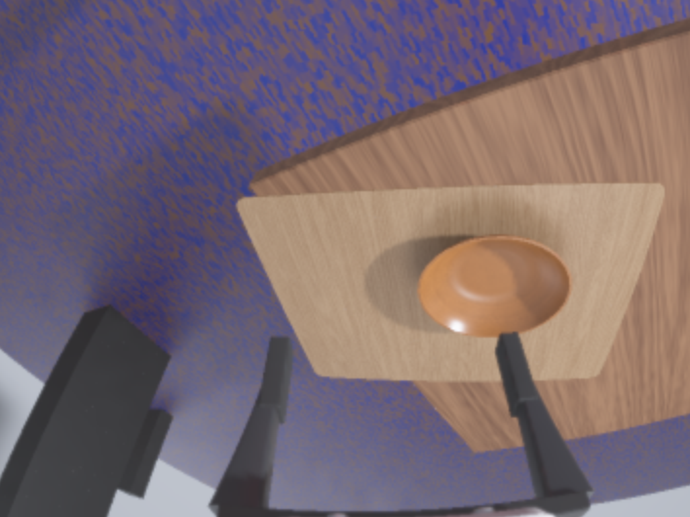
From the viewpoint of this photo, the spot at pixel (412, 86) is 1.12 m away.
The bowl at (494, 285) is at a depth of 0.50 m.
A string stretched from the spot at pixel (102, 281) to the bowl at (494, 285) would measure 2.11 m.
